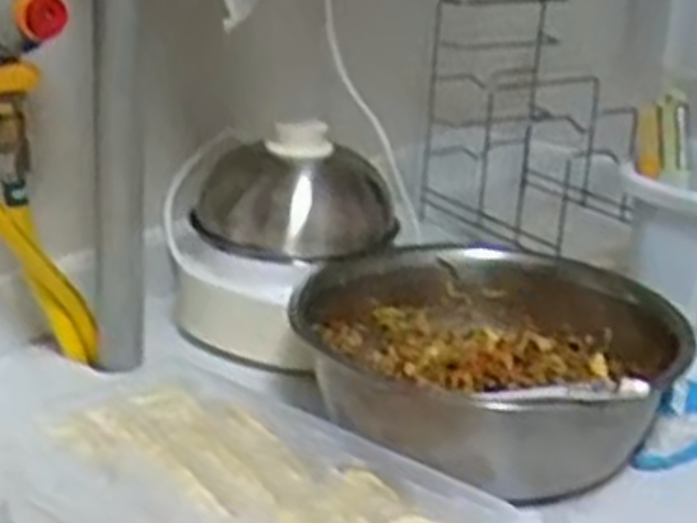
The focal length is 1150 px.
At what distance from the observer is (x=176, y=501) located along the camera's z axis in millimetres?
638

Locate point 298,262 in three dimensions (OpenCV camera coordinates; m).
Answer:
(-0.037, 0.001, 0.860)

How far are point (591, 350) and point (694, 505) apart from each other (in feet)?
0.47

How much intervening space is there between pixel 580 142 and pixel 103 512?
2.492 ft

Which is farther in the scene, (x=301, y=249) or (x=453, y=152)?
(x=453, y=152)

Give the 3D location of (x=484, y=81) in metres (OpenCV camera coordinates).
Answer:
(0.151, -0.200, 1.272)

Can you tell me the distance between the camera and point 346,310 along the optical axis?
84.5cm

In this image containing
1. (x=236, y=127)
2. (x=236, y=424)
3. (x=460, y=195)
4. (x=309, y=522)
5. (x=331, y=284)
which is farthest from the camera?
(x=460, y=195)

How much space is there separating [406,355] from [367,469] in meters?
0.18

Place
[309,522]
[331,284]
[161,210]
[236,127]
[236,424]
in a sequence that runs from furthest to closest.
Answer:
1. [236,127]
2. [161,210]
3. [331,284]
4. [236,424]
5. [309,522]

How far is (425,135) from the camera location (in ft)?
3.98

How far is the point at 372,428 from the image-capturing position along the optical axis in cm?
71.6

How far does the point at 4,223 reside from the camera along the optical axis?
0.78m

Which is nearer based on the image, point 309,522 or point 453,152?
point 309,522

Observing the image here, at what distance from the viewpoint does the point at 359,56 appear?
1327mm

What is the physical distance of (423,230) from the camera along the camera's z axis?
123.1 centimetres

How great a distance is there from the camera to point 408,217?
1.22 m

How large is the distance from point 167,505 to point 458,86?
76.4cm

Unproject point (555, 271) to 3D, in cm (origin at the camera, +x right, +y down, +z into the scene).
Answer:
(16.0, 0.8, 88.3)

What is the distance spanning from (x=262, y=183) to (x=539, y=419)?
28.6 centimetres

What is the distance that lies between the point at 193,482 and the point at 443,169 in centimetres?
64.1

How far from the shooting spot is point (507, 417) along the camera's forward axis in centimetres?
66.0

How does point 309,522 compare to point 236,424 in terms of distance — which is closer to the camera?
point 309,522
